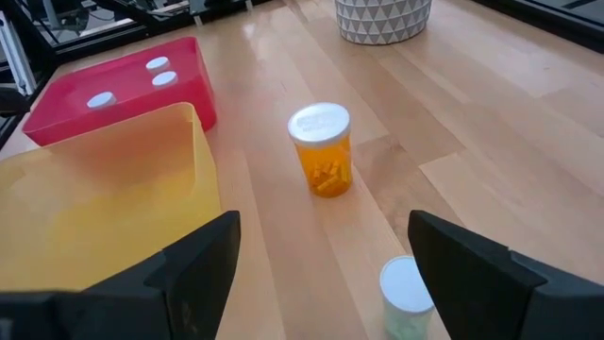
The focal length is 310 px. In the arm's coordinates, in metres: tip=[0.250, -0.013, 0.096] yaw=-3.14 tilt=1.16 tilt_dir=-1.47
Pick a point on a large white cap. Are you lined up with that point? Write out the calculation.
Large white cap: at (406, 293)
Where the gripper would land if lowered vertically: (355, 323)
Gap right in the picture ≈ 0.025 m
Gap up in the picture ≈ -0.010 m (measured parallel to the ground, though from here the point appears above the landing spot)
Picture right, in the arm's axes = (cos(yaw), sin(yaw)) = (cos(-3.14), sin(-3.14)) = (-1.000, -0.002)
Picture up, in the arm's axes = (-sin(yaw), cos(yaw)) = (0.002, -1.000)
Move = gap right × picture right + gap up × picture up = 0.025 × (-1.000, -0.002) + (-0.010) × (0.002, -1.000) = (-0.025, 0.010) m
Goal = tip + move = (0.250, -0.013) + (-0.025, 0.010) = (0.225, -0.003) m
Distance to move = √((-0.025)² + 0.010²) = 0.027 m
Lined up (within 0.02 m)? 0.027 ≥ 0.02, so no
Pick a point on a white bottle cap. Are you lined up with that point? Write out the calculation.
White bottle cap: at (166, 78)
Where the gripper would land if lowered vertically: (355, 323)
Gap right in the picture ≈ -0.166 m
Gap up in the picture ≈ 0.232 m
Picture right, in the arm's axes = (cos(yaw), sin(yaw)) = (cos(-3.14), sin(-3.14)) = (-1.000, -0.002)
Picture up, in the arm's axes = (-sin(yaw), cos(yaw)) = (0.002, -1.000)
Move = gap right × picture right + gap up × picture up = -0.166 × (-1.000, -0.002) + 0.232 × (0.002, -1.000) = (0.166, -0.232) m
Goal = tip + move = (0.250, -0.013) + (0.166, -0.232) = (0.416, -0.245) m
Distance to move = √(0.166² + (-0.232)²) = 0.285 m
Lined up (within 0.02 m)? 0.285 ≥ 0.02, so no
